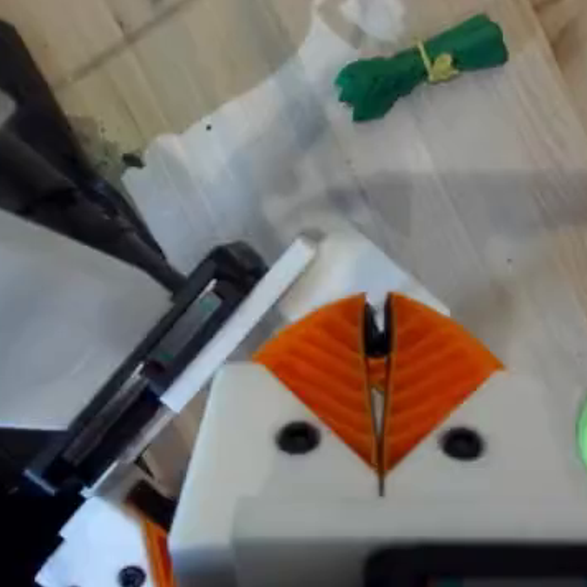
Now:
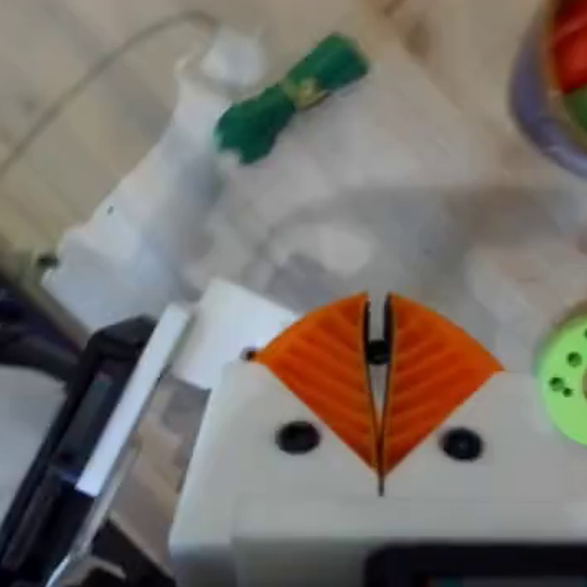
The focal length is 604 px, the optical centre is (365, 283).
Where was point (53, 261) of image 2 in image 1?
[138, 161]
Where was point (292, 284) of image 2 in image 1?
hidden
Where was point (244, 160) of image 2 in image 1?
[357, 116]
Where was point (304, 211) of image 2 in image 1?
[399, 184]
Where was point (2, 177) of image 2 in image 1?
[110, 63]
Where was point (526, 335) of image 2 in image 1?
[583, 371]
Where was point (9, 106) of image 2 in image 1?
out of view
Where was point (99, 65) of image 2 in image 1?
out of view
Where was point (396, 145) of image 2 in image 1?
[512, 144]
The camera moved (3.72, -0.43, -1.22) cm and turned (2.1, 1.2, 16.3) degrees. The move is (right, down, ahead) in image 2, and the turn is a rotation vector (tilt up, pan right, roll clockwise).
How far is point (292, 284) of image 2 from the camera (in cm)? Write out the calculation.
Same point in image 1: hidden, so can't triangulate
Estimated depth ≈ 40.0 cm
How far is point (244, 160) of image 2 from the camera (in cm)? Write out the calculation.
Same point in image 1: (357, 116)
Lens distortion: small
With the camera's turn undone = (357, 116) rotated by (-2.1, -1.2, -16.3) degrees = (302, 150)
Parallax in x = 302 − 244 = 58 px
Pixels from centre = 302 − 365 = -63 px
Depth = (focal length × move right − pixels from centre × move ahead) / parallax = (604 × 3.72 − (-63) × (-1.22)) / 58 = (2246.88 − 76.86) / 58 = 2170.02 / 58 = 37.4 cm
